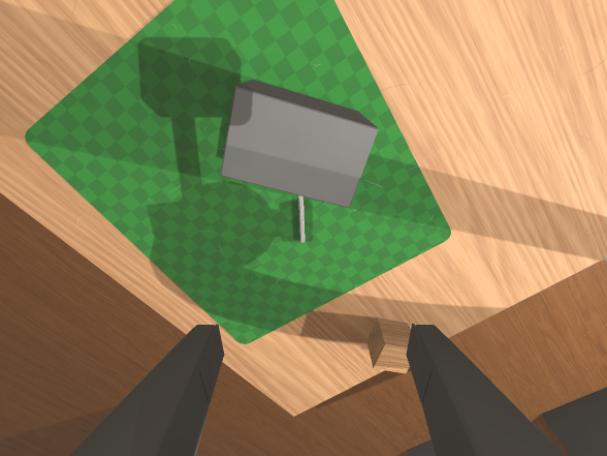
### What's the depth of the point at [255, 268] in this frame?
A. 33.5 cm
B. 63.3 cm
A

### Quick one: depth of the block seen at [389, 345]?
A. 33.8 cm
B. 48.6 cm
A

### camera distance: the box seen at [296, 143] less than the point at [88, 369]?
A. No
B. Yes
B

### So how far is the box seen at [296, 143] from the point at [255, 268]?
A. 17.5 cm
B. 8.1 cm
A

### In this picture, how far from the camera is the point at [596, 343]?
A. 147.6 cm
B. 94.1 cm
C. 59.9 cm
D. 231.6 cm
A

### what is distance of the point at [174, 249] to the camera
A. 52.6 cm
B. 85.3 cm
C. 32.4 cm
C

